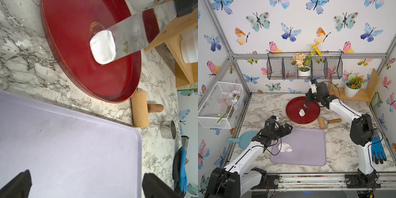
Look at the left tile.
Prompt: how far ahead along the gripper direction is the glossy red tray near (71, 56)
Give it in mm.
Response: 186 mm.

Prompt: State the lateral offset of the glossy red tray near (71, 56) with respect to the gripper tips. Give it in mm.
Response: 29 mm to the left.

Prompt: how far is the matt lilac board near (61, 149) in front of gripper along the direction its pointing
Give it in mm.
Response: 88 mm.

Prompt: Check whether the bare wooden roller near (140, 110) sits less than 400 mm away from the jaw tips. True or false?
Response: True.

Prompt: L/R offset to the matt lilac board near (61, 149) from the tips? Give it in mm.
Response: 40 mm to the left.

